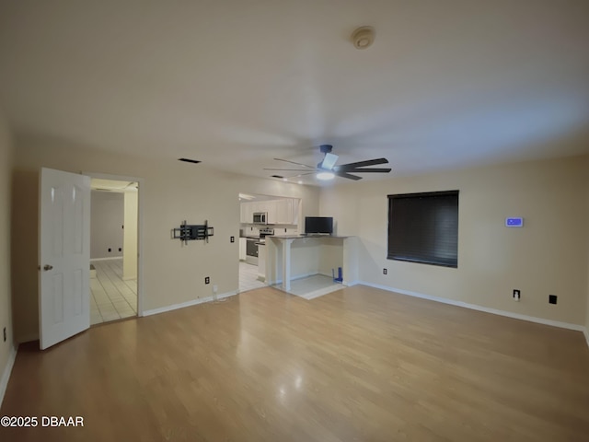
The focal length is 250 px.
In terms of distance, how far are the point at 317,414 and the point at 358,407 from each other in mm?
345

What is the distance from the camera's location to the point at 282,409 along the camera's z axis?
1.97 m

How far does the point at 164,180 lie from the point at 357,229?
4196mm

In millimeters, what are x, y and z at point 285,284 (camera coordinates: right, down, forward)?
(-186, 1359, 5281)

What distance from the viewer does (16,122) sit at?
93.3 inches

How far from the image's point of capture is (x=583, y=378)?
2414mm

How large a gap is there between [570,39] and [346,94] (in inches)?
45.4

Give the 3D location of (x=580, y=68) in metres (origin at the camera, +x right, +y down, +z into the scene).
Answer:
(1.70, -0.91, 1.48)

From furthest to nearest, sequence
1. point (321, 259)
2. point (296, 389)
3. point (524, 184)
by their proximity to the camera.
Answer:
point (321, 259)
point (524, 184)
point (296, 389)

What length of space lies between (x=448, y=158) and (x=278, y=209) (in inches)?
177

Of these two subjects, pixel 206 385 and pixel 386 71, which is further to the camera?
pixel 206 385

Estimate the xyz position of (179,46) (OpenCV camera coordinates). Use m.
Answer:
(-0.62, -0.94, 1.34)

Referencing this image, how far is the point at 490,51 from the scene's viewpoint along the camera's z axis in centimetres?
135

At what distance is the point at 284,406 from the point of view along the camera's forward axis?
6.56 feet

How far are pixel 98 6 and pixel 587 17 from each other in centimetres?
218

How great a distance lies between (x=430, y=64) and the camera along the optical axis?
4.82 ft

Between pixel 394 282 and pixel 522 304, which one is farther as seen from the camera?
pixel 394 282

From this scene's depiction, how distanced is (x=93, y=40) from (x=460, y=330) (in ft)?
15.4

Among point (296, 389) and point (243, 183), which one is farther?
point (243, 183)

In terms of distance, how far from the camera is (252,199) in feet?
27.2

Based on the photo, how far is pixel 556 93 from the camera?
1749 mm

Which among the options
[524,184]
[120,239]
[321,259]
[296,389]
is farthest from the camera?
[120,239]

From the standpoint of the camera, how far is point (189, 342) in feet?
10.0
